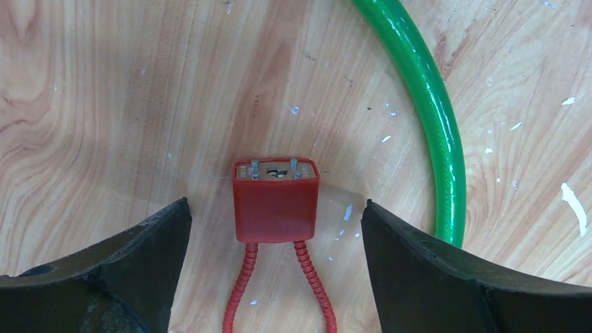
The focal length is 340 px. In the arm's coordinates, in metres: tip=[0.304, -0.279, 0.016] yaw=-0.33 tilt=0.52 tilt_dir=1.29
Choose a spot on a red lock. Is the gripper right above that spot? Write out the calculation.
Red lock: pixel (276, 182)
Going straight down, the gripper lands at: (276, 206)
Offset right in the picture ≈ 0.000 m
Offset up in the picture ≈ 0.019 m
Picture right, in the arm's axes = (cos(yaw), sin(yaw)) = (cos(-0.33), sin(-0.33)) = (0.946, -0.324)
Picture up, in the arm's axes = (-sin(yaw), cos(yaw)) = (0.324, 0.946)
Move = offset right · picture right + offset up · picture up = 0.000 · (0.946, -0.324) + 0.019 · (0.324, 0.946) = (0.006, 0.018) m
New position = tip + move = (0.304, -0.279) + (0.006, 0.018) = (0.310, -0.261) m
Distance to move = √(0.006² + 0.018²) = 0.019 m
Lined up (within 0.02 m)? 0.019 < 0.02, so yes
